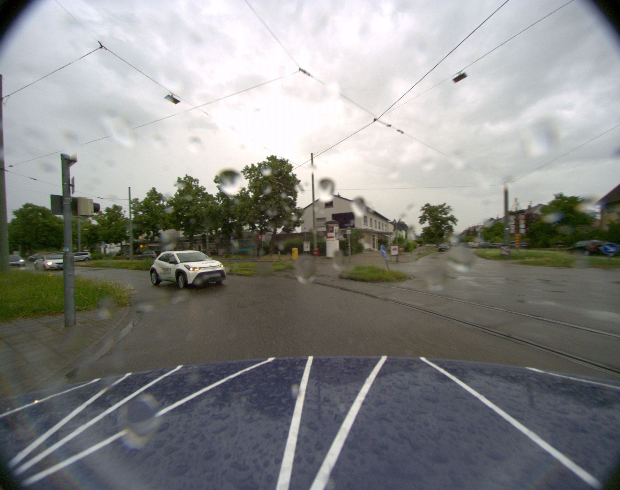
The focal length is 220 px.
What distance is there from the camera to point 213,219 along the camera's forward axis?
96.9 ft

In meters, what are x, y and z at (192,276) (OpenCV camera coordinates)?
(-4.49, 1.12, 8.26)

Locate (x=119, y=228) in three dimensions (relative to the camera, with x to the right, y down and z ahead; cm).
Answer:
(-3903, -384, 4443)

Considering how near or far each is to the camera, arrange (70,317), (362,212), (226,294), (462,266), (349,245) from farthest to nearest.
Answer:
1. (362,212)
2. (349,245)
3. (462,266)
4. (226,294)
5. (70,317)

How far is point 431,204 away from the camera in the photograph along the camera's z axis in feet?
195

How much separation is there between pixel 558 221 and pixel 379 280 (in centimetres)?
4495

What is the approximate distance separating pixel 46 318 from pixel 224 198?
88.3 ft

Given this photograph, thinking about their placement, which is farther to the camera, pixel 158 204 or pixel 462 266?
pixel 158 204

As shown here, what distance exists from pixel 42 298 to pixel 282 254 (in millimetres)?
21459

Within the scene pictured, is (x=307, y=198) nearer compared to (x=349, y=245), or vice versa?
(x=307, y=198)

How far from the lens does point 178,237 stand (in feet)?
145

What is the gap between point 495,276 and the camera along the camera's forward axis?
980 centimetres

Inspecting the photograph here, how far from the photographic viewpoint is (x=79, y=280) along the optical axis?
8.59 metres

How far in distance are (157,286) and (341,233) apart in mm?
25828

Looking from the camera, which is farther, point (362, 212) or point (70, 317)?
point (362, 212)

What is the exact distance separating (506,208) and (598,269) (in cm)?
807

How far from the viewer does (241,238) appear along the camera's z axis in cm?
3750

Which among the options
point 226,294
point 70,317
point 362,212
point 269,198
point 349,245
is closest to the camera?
point 70,317

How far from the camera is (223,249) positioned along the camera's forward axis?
116 ft

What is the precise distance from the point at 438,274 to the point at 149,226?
44.4 m

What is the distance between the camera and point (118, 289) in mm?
7611

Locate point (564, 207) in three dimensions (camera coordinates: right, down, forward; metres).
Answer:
(40.34, -6.38, 34.67)

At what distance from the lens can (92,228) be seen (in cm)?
4809
